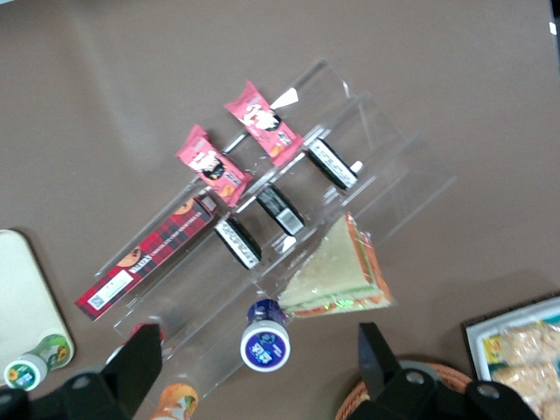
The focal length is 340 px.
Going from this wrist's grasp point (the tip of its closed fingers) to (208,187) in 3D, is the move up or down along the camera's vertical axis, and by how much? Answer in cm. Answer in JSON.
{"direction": "up", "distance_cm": 9.1}

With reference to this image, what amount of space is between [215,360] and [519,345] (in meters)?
0.516

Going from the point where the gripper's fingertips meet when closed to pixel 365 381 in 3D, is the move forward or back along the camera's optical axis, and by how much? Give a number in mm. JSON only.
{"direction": "back", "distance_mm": 27}

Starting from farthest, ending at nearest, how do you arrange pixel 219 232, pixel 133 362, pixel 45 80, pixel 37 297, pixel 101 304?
pixel 37 297, pixel 45 80, pixel 101 304, pixel 219 232, pixel 133 362

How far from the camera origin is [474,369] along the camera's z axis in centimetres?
63.6

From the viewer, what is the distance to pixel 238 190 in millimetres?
513

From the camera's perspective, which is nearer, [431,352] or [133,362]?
[133,362]

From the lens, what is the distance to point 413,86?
0.555 meters

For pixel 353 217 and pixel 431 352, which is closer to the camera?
pixel 353 217

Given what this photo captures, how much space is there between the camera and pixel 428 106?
561mm

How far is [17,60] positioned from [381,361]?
0.690 meters

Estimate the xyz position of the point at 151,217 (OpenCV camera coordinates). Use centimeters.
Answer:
(-22.8, 1.2, 58.0)

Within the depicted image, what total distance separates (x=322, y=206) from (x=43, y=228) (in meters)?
0.485

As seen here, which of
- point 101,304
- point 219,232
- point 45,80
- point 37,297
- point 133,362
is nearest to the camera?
point 133,362

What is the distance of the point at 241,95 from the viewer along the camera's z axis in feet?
1.661

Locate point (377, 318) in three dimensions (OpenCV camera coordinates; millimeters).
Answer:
(172, 198, 619)

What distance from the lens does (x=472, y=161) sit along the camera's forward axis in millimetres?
576

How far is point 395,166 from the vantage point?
1.889ft

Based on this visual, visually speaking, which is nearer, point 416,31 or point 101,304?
point 101,304

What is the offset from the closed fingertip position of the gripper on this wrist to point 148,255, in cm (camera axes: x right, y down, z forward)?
(-18.2, 1.0, 32.0)

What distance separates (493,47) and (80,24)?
0.666m

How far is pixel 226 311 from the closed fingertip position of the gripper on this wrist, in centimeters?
45.0

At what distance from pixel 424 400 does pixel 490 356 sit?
0.627 m

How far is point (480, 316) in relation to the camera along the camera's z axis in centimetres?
62.1

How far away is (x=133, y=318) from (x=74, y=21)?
500 millimetres

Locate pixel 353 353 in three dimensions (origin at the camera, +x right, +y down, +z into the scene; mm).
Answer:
(131, 267, 629)

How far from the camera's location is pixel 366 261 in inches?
14.42
